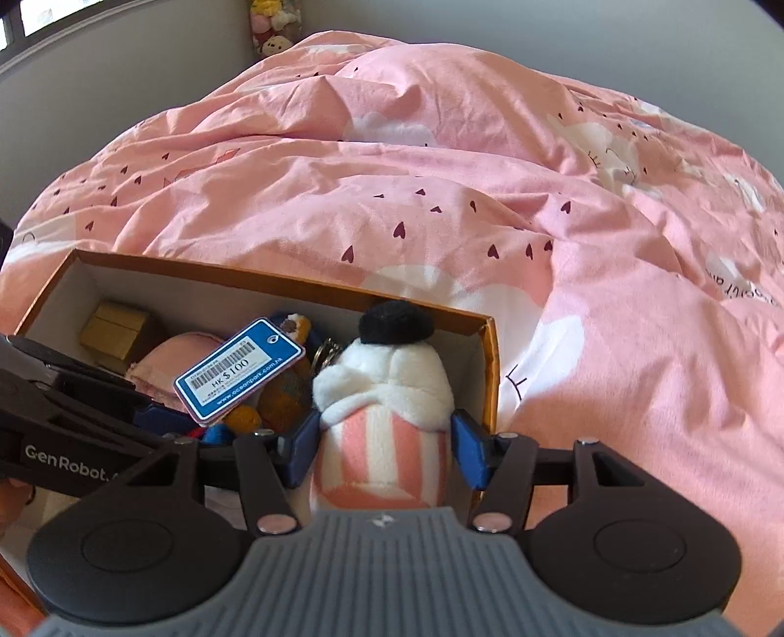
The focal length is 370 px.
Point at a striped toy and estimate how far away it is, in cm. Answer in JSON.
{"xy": [386, 417], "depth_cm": 12.4}
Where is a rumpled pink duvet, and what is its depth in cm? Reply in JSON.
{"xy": [441, 195], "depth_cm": 32.4}
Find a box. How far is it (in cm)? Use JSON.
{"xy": [293, 289], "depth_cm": 18.7}
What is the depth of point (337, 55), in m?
0.67
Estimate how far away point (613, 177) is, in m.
0.41
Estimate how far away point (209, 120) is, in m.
0.47
